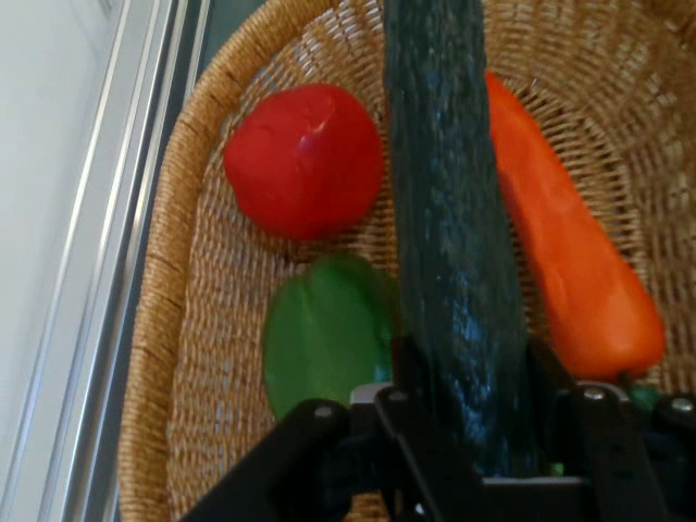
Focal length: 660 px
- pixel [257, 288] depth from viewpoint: 345 millimetres
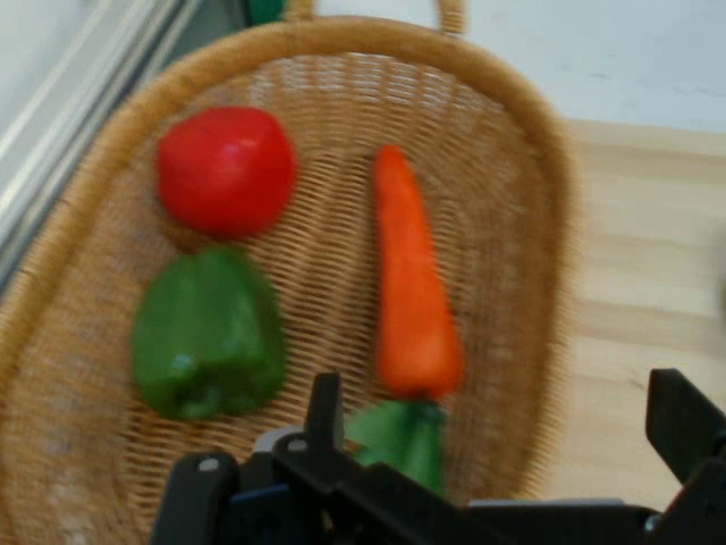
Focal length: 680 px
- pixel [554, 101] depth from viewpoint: 492 millimetres
